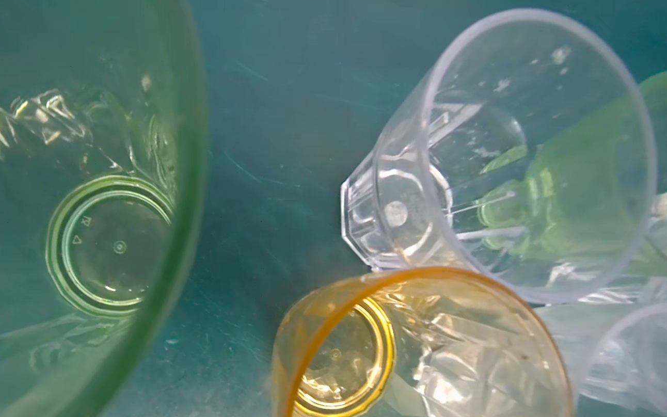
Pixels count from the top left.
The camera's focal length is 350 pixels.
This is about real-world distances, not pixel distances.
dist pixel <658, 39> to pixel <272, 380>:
326 millimetres
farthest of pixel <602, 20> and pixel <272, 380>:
Pixel <602, 20>
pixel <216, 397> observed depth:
154 millimetres
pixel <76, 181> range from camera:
148 millimetres
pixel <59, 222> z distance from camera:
143 millimetres
